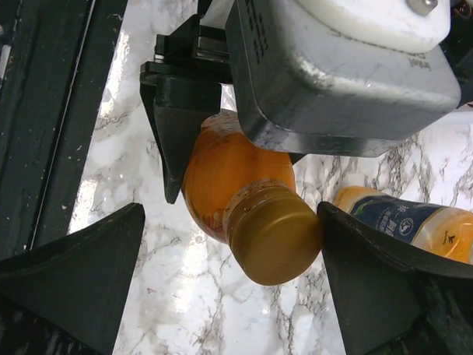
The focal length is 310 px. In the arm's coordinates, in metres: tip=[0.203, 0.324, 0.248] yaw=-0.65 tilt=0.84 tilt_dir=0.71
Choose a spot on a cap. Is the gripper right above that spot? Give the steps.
Cap: pixel (272, 228)
Where the gripper would land: (228, 210)
Gap right in the picture: about 0.011 m
Gap up in the picture: about -0.002 m
Picture right, in the arm's axes = (cos(yaw), sin(yaw)) = (cos(-0.65), sin(-0.65)) = (0.796, -0.605)
Picture up, in the arm's axes = (-sin(yaw), cos(yaw)) = (0.605, 0.796)
Move = gap right * picture right + gap up * picture up = 0.011 * (0.796, -0.605) + (-0.002) * (0.605, 0.796) = (0.008, -0.008) m
New position = tip + move = (0.203, 0.324) + (0.008, -0.008) = (0.211, 0.316) m
Distance to move = sqrt(0.008^2 + (-0.008)^2) = 0.011 m
Lined up (within 0.02 m)? 0.011 < 0.02, so yes
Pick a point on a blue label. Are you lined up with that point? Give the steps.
Blue label: pixel (397, 218)
Where the gripper would land: (228, 210)
Gap right in the picture: about 0.191 m
Gap up in the picture: about -0.040 m
Picture right, in the arm's axes = (cos(yaw), sin(yaw)) = (cos(-0.65), sin(-0.65)) = (0.796, -0.605)
Picture up, in the arm's axes = (-sin(yaw), cos(yaw)) = (0.605, 0.796)
Move = gap right * picture right + gap up * picture up = 0.191 * (0.796, -0.605) + (-0.040) * (0.605, 0.796) = (0.128, -0.147) m
New position = tip + move = (0.203, 0.324) + (0.128, -0.147) = (0.331, 0.177) m
Distance to move = sqrt(0.128^2 + (-0.147)^2) = 0.195 m
Lined up (within 0.02 m)? 0.195 >= 0.02, so no
